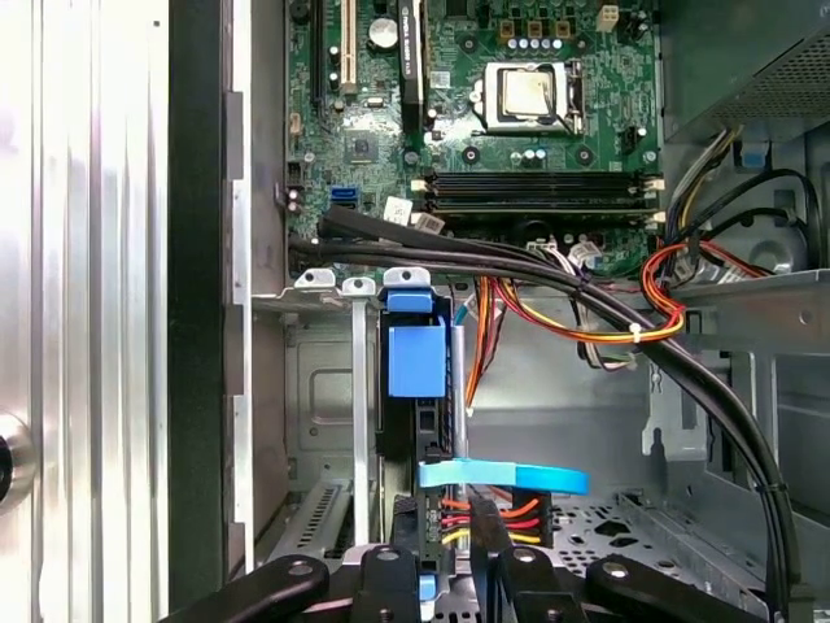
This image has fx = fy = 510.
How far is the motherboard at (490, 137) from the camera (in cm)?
33.6
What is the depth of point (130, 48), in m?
0.352
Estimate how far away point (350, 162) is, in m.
0.332
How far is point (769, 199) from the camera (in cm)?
34.6
